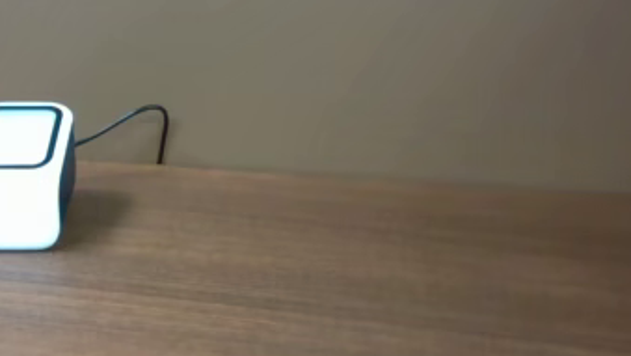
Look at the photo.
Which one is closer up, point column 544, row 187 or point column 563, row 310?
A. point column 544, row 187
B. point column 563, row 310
B.
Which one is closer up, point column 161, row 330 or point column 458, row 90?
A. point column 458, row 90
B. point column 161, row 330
B.
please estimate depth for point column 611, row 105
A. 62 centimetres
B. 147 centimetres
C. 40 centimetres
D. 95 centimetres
A.
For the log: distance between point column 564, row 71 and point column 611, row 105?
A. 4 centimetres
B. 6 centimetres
B.
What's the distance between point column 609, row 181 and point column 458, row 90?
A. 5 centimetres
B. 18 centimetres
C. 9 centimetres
B.
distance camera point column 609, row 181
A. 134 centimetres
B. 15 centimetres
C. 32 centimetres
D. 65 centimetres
D.
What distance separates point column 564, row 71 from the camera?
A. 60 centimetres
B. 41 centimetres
A.
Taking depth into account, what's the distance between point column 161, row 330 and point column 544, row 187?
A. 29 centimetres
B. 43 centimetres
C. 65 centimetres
B.
